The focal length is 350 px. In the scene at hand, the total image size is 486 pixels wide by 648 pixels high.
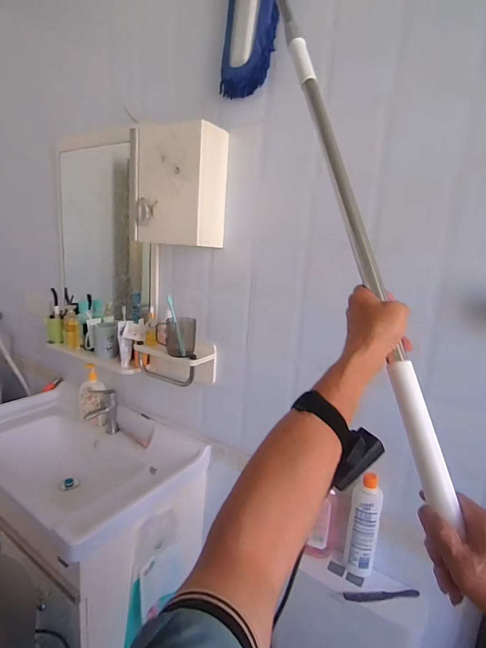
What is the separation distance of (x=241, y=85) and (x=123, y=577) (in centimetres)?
123.7

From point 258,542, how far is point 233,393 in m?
0.748

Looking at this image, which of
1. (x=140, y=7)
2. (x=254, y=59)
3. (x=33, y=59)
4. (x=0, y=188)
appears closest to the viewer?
(x=254, y=59)

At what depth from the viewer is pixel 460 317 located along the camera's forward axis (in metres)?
0.722

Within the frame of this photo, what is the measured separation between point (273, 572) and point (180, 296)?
873 mm

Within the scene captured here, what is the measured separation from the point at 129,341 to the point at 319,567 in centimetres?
81.2

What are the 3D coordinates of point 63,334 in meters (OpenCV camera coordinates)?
(-0.671, 0.040, 1.323)

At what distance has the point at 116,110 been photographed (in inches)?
45.55

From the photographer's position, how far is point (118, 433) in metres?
1.242

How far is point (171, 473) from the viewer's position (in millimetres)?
1037

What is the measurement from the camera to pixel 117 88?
1.131 meters

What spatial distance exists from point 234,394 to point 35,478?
2.239ft

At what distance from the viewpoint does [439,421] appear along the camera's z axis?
0.760m

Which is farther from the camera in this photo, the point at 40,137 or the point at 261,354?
the point at 40,137

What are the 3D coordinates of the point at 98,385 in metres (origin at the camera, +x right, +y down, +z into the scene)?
(-0.515, 0.220, 1.263)

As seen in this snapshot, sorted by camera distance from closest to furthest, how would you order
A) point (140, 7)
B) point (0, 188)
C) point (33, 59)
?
point (140, 7) < point (33, 59) < point (0, 188)

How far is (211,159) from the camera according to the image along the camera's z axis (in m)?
0.892

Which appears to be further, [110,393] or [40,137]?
[40,137]

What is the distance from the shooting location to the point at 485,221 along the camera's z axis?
68.0 cm

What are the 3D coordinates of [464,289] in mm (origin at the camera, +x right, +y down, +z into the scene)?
(445, -69, 714)

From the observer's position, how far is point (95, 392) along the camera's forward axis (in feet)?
4.116

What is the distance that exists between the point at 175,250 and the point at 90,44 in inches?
29.47

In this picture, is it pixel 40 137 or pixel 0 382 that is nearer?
pixel 40 137
